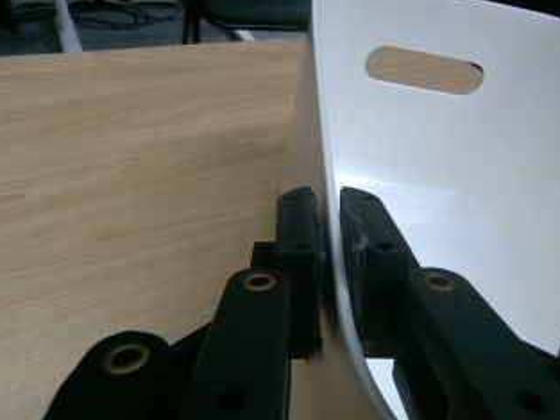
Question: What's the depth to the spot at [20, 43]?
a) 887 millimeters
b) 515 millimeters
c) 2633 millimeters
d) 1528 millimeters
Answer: d)

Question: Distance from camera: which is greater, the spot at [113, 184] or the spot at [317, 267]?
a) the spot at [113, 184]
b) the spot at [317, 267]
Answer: a)

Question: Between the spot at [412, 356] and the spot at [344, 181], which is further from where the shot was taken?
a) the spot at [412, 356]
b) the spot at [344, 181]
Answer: b)

